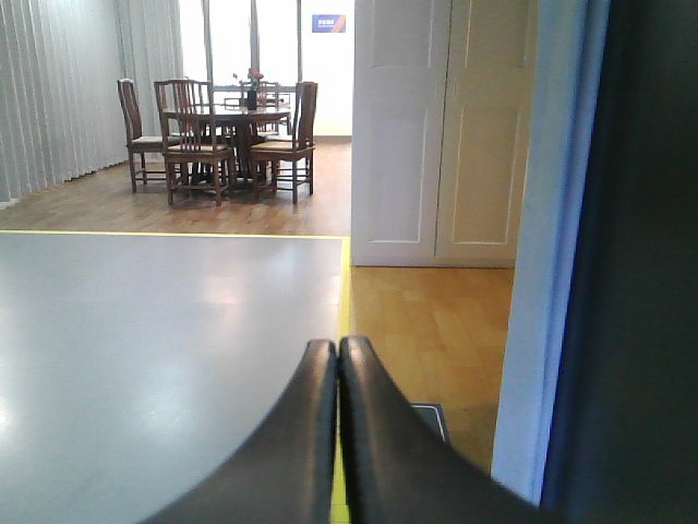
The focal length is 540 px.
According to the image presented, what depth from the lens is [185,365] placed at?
6.583 ft

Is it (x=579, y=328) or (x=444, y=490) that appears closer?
(x=444, y=490)

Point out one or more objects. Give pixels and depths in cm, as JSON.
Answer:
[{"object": "white strip", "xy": [545, 274], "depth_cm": 109.1}]

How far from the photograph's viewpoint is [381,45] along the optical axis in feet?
8.676

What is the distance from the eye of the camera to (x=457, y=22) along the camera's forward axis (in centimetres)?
260.3

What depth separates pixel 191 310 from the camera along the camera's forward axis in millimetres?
2453

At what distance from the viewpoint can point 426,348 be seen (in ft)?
6.856

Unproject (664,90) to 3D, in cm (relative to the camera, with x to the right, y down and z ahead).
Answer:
(48.2, -22.2, 80.1)

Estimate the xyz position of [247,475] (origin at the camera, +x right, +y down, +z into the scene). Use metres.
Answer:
(-0.011, 0.030, 0.069)

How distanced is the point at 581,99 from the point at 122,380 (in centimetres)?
170.7

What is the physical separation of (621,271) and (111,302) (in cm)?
227.2

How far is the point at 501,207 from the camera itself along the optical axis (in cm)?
287.9

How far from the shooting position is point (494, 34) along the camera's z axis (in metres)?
2.613

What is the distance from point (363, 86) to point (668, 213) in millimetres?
2105

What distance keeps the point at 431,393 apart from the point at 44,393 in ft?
4.315

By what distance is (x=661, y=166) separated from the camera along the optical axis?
31.92 inches

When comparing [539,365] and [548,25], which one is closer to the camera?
[548,25]

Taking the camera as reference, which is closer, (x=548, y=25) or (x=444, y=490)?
(x=444, y=490)
